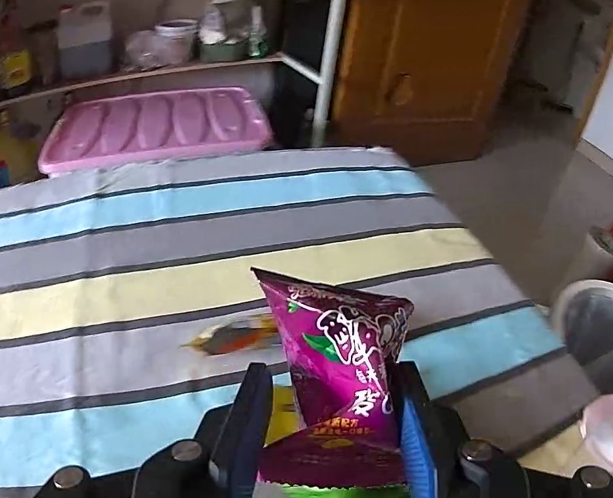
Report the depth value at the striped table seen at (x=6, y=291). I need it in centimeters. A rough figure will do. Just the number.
24
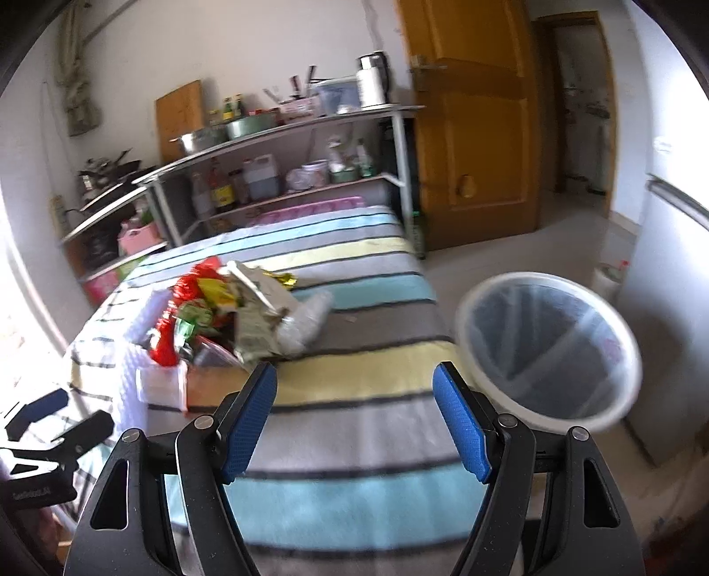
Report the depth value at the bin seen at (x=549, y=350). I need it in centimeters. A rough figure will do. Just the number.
34
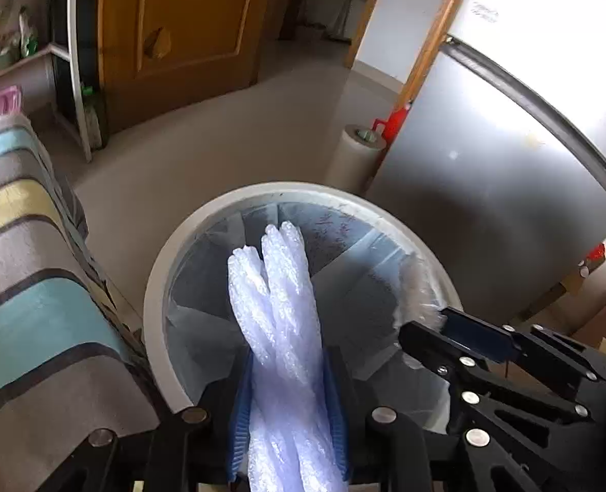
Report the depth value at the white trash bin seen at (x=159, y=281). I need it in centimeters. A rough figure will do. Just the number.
19
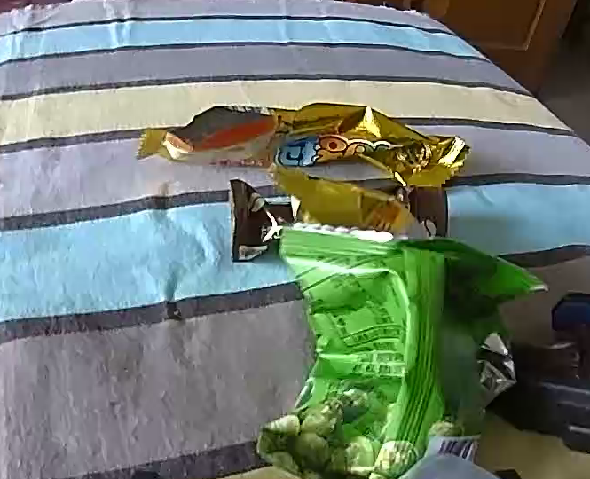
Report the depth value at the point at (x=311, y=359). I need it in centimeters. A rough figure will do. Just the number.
15
